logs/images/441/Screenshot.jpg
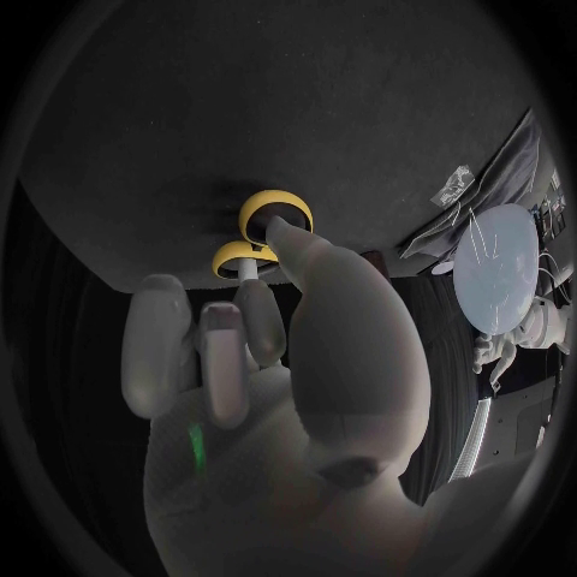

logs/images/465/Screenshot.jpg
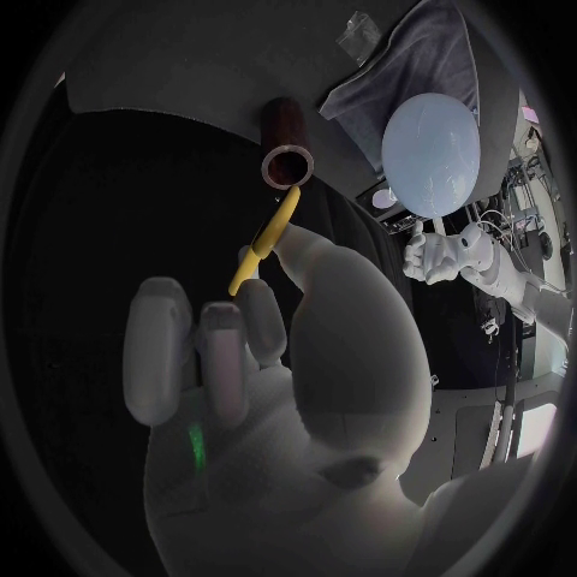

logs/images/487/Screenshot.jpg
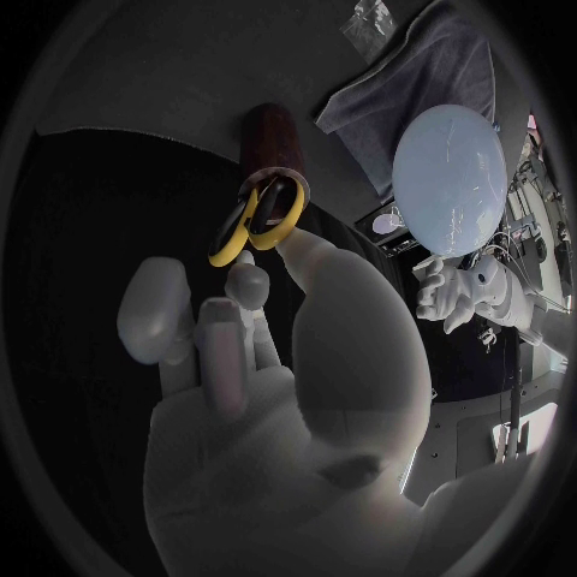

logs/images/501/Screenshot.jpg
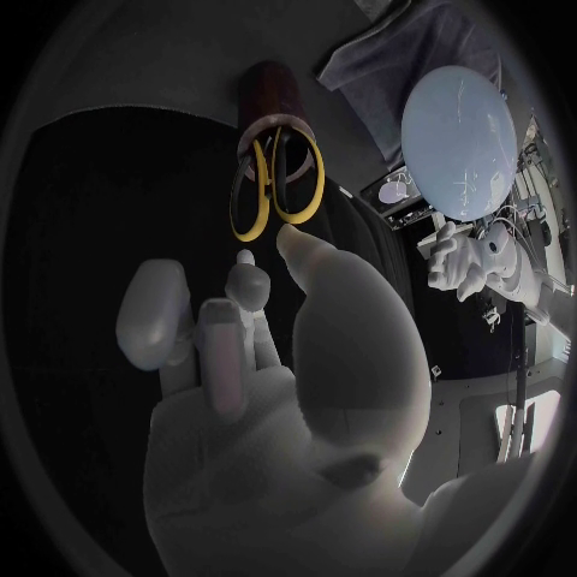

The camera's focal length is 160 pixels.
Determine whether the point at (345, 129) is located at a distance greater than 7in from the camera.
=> yes
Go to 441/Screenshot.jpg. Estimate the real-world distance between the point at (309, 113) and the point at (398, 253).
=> 9.9in
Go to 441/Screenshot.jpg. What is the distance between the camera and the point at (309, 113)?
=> Its depth is about 2.9in.
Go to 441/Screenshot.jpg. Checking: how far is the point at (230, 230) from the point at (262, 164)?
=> ~2.7in
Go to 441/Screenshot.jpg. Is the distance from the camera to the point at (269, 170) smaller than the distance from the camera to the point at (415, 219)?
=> yes
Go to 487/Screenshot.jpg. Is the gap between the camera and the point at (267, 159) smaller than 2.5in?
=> no
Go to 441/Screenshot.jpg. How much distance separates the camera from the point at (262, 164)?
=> 3.9in from the camera.
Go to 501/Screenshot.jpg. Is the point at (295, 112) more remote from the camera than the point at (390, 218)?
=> no
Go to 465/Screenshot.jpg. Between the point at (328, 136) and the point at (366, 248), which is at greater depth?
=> The point at (366, 248), I'd say.
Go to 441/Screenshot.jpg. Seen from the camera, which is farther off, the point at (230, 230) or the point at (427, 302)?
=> The point at (427, 302), it's more distant.
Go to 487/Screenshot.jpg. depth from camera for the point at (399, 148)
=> Around 6.6in.
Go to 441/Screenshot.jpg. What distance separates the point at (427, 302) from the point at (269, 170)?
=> It's about 57.1in.
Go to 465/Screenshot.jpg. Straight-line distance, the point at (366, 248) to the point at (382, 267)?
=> Estimated: 13.5in.
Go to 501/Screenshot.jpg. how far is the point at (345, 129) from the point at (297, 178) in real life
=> 6.3in or so.
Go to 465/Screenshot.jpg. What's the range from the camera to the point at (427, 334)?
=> Looks like 68.7in.
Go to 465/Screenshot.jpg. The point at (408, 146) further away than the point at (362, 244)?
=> no
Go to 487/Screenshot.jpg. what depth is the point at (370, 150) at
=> I'd estimate 8.9in.
